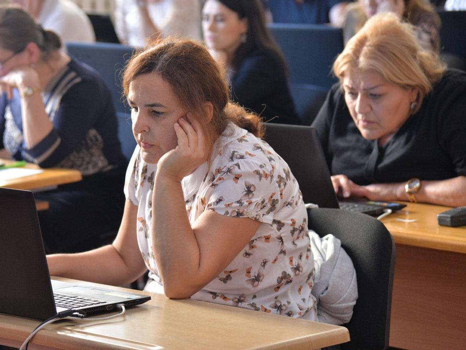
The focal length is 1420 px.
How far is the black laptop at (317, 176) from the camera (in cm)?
352.3
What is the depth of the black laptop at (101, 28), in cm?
816.4
